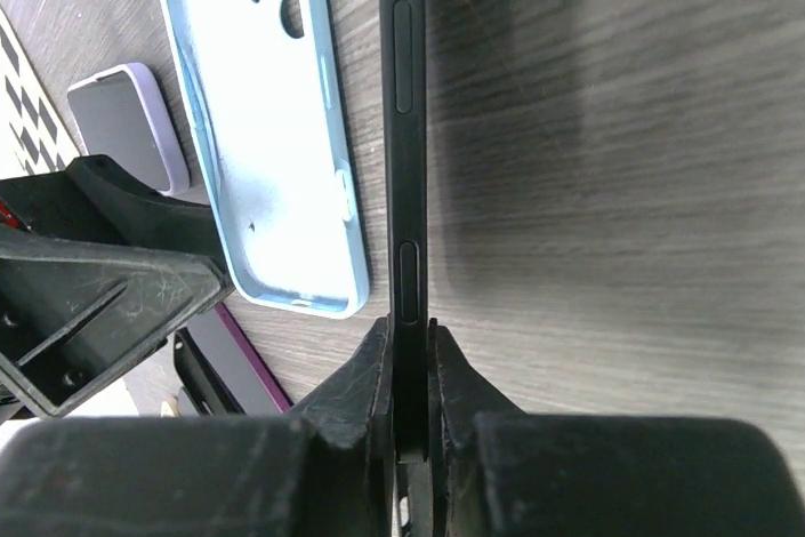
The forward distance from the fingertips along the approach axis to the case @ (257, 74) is 4.3 inches.
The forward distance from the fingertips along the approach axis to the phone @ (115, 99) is 7.4 inches.
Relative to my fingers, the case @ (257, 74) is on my left.
